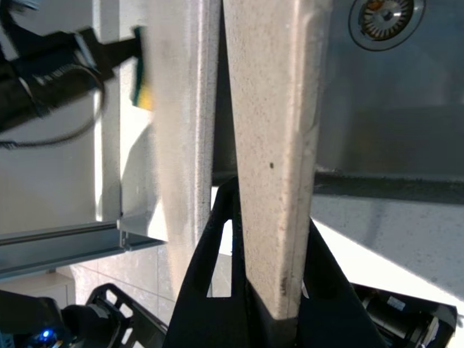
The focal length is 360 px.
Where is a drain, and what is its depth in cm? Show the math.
Location: (384, 17)
Opposite edges: (349, 24), (417, 24)
Apparent size = 417 - 349 = 68 px
Actual size ~ 10.4 cm
Distance = focal length * actual size / apparent size = 360 * 10.4 / 68 = 55.1 cm
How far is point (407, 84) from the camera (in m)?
0.53
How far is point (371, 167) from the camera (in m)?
0.57
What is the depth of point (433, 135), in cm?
50.9
